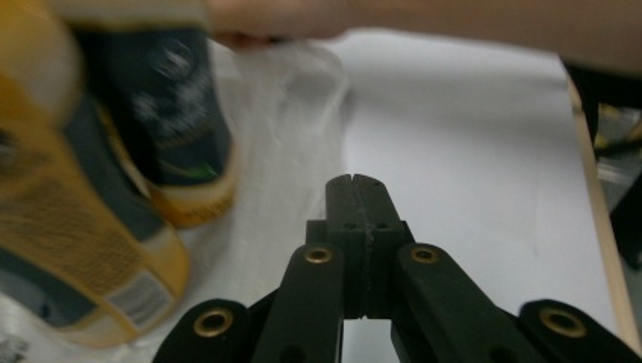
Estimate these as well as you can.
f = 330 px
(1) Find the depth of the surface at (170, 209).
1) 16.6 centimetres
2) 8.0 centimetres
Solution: 1
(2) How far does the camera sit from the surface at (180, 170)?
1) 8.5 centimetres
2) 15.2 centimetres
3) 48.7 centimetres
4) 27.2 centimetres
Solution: 2
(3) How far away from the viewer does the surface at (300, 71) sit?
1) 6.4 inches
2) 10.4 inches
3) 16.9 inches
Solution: 2
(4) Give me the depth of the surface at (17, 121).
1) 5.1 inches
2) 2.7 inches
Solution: 2
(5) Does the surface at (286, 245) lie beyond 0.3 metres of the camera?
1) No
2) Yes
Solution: 1
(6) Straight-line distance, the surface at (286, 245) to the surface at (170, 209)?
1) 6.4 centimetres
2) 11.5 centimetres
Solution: 1
